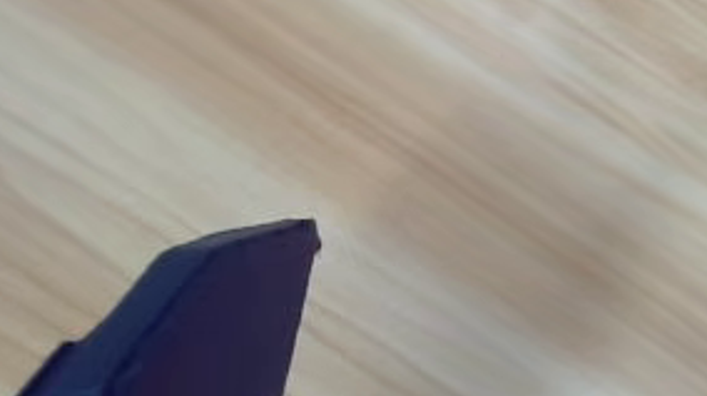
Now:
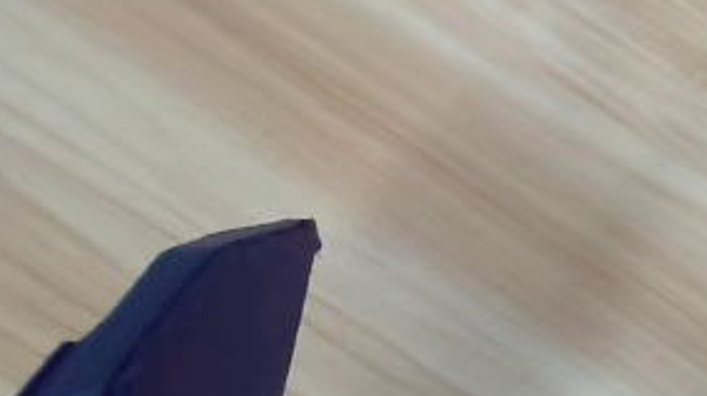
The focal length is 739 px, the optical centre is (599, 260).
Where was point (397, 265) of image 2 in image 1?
[400, 274]
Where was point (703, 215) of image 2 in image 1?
[703, 224]
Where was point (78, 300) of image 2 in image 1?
[84, 308]
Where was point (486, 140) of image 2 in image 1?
[488, 150]
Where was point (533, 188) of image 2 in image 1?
[535, 197]
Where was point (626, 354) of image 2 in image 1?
[627, 362]
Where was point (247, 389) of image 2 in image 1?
on the gripper
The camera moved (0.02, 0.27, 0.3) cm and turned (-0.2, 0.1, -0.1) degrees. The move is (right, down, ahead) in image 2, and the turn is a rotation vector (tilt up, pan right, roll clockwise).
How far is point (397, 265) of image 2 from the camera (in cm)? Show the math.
Match in image 1: (400, 274)
Lens distortion: small
Corrected for the turn = (400, 274) rotated by (0.2, -0.1, 0.1) degrees = (399, 271)
Parallax in y = 271 - 265 = 6 px, too small to triangulate
Estimated depth: about 31.2 cm
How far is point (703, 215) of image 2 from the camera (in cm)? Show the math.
Match in image 1: (703, 224)
Lens distortion: small
Corrected for the turn = (703, 224) rotated by (0.2, -0.1, 0.1) degrees = (702, 222)
Parallax in y = 222 - 215 = 7 px, too small to triangulate
Estimated depth: about 33.0 cm
